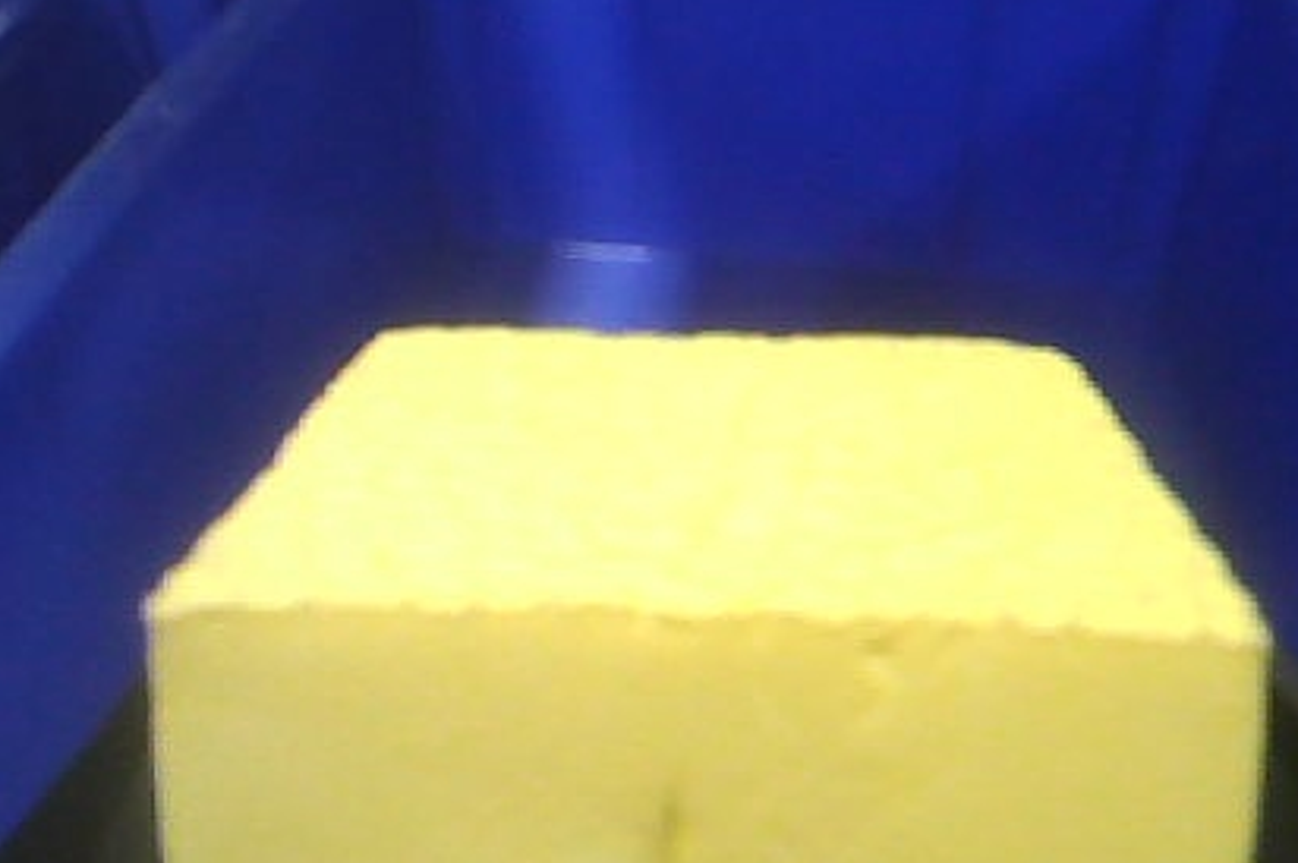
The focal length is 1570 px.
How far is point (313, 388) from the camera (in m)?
0.525
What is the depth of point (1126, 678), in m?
0.072
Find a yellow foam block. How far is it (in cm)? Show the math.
Position in the image: (685, 729)
Opposite edges: (159, 727), (1258, 727)
Span in pixels = 1258 - 159 = 1099 px
True span: about 5.1 cm
Depth = focal length * true span / span in pixels = 1570 * 5.1 / 1099 = 7.3 cm
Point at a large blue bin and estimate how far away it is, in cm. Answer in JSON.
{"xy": [502, 99], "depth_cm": 65.0}
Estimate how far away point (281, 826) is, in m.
0.074
